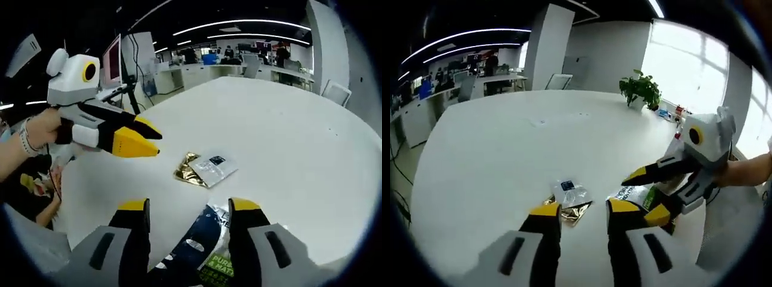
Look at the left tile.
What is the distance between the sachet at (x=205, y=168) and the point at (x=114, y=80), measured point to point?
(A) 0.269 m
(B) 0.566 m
B
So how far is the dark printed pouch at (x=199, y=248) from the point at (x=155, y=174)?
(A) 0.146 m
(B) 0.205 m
A
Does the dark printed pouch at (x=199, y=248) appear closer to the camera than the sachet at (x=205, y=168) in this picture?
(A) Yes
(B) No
A
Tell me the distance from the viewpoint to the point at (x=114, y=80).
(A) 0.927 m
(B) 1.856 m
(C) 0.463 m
C
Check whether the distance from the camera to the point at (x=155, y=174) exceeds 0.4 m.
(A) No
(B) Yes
A
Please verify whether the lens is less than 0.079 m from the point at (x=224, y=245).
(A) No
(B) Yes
A
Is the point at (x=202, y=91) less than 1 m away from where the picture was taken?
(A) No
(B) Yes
B
